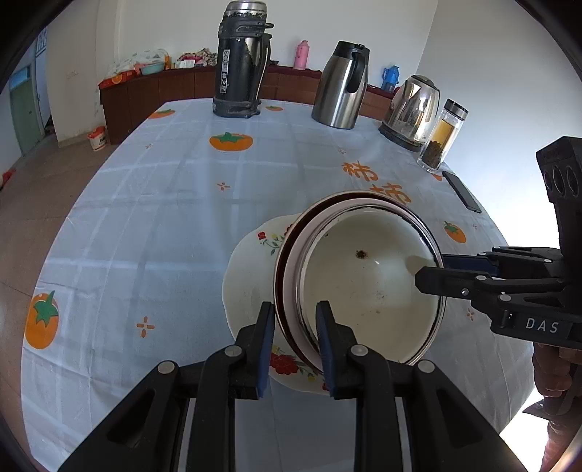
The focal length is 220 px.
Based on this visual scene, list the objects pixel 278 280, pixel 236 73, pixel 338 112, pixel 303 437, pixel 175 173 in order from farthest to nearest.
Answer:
pixel 338 112
pixel 236 73
pixel 175 173
pixel 303 437
pixel 278 280

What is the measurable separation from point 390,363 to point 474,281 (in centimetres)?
7.5

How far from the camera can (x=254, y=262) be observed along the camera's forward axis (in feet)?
0.64

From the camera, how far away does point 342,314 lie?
0.473 ft

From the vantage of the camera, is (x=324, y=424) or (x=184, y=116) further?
(x=184, y=116)

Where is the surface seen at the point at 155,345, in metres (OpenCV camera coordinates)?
(-0.125, 0.086, 0.161)

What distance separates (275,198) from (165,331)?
8.61 inches

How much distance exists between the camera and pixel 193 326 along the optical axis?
0.18 m

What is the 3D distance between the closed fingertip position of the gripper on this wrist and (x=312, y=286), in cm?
1.8

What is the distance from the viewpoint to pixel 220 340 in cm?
17.9

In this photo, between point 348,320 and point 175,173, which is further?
point 175,173

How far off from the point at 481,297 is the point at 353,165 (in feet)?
1.23

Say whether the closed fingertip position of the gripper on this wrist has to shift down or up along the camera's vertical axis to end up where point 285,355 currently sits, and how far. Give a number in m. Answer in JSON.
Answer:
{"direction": "down", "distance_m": 0.042}

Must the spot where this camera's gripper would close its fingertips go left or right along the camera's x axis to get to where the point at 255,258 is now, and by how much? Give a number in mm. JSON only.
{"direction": "left", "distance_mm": 34}

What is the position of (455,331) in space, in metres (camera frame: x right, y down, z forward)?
(0.211, 0.106, 0.220)

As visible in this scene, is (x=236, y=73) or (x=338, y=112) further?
(x=338, y=112)

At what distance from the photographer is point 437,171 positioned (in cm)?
51.9

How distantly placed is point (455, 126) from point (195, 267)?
2.070 feet

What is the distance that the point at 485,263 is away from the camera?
118 millimetres

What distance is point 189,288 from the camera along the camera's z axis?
20.3 centimetres

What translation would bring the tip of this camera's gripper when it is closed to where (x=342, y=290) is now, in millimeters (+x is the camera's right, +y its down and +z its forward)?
(33, -7, 18)

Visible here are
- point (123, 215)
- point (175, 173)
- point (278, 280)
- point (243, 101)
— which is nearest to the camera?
point (278, 280)

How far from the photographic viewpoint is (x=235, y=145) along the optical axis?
38.5 centimetres

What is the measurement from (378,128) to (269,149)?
1.523ft

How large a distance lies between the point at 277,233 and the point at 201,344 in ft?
0.42

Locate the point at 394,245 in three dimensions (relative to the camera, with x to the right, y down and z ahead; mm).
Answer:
(73, -3, 151)

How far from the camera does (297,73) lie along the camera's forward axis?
1.62 metres
